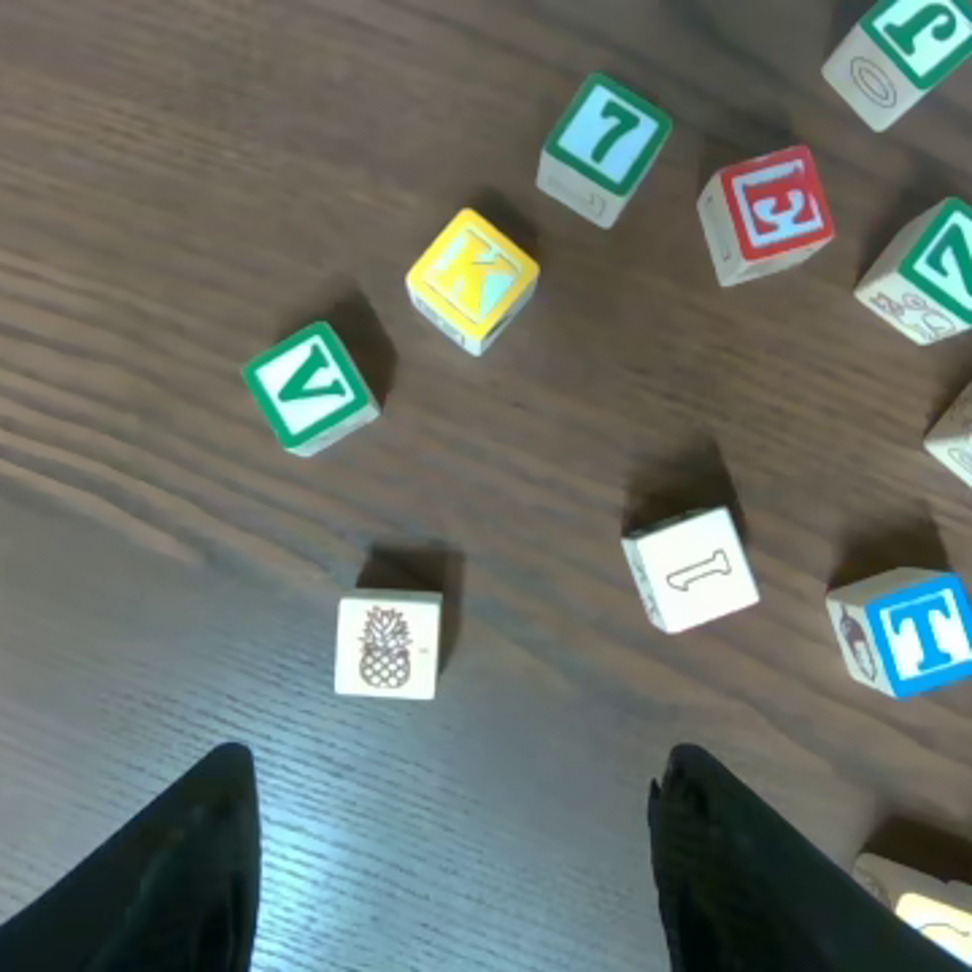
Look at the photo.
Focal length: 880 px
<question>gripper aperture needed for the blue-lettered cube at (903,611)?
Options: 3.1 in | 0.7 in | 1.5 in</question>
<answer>1.5 in</answer>
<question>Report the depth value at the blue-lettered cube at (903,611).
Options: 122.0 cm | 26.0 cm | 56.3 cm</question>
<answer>26.0 cm</answer>
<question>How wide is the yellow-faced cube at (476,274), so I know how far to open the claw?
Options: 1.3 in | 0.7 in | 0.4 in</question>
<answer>1.3 in</answer>
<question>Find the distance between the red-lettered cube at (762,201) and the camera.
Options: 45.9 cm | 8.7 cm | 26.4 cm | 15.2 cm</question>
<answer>26.4 cm</answer>
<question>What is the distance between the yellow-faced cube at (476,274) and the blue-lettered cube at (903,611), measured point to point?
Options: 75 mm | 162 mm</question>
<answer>162 mm</answer>
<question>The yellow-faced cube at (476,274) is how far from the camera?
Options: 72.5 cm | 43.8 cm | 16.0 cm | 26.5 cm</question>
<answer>26.5 cm</answer>
